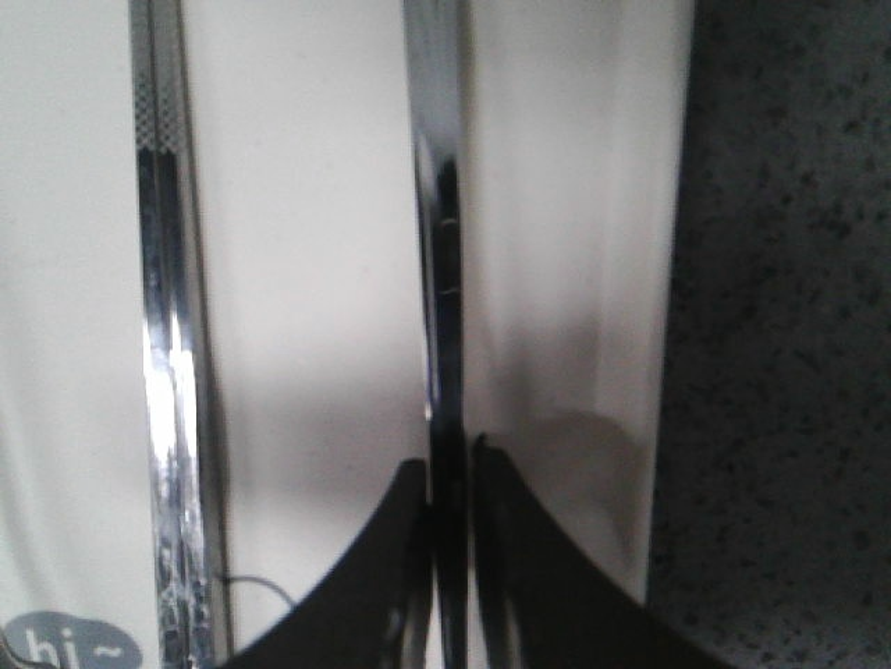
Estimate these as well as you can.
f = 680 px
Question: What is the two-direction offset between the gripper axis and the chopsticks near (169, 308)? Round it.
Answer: left 2 in, then up 1 in

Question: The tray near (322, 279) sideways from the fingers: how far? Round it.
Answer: left 1 in

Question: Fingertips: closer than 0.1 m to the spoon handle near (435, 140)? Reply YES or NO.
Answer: YES

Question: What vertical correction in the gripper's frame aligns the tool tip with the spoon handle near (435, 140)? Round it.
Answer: up 2 in

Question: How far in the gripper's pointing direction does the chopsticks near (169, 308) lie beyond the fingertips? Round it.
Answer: 1 in

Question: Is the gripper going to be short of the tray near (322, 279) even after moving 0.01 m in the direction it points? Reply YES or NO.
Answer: YES

